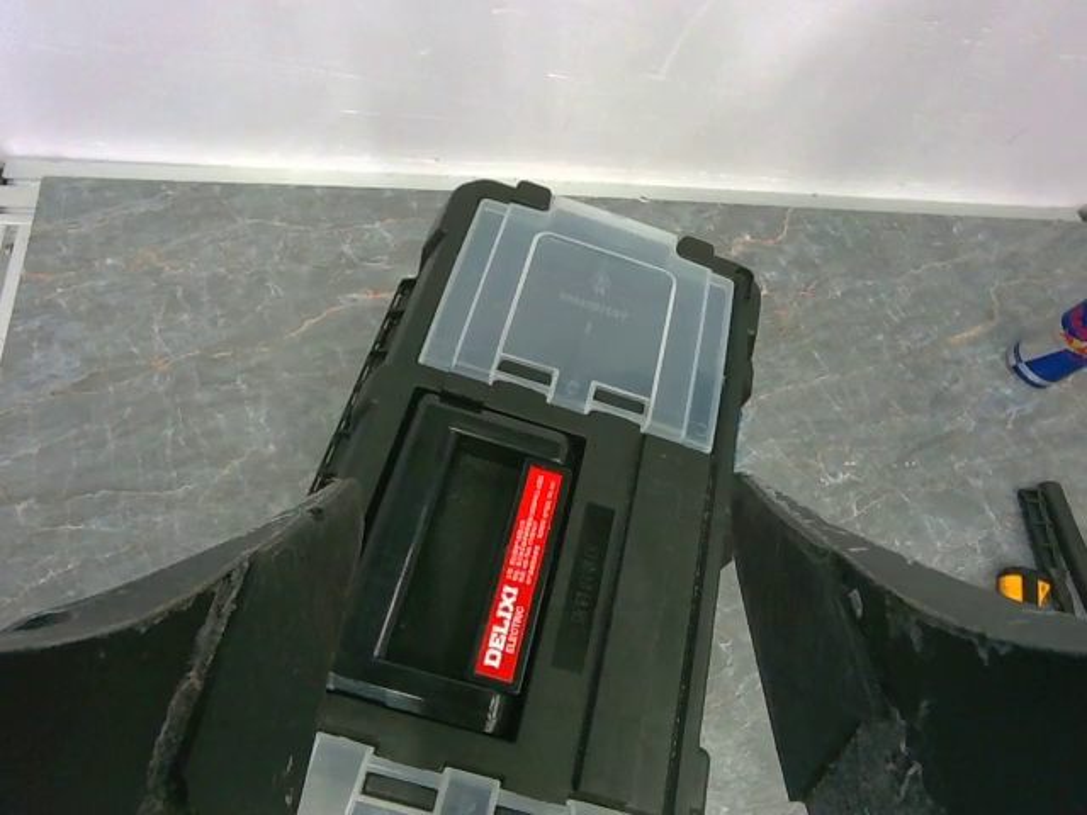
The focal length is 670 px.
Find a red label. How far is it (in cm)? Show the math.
Position in the image: (506, 623)
Endpoints: (493, 678), (545, 469)
Size in the image = sqrt((545 - 493)^2 + (678 - 469)^2) = 215 px
Physical size ≈ 8.6 cm
Depth = focal length * physical size / size in the image = 670 * 8.6 / 215 = 26.8 cm
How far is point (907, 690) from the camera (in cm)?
7.6
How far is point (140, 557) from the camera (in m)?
0.43
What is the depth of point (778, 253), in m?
0.67
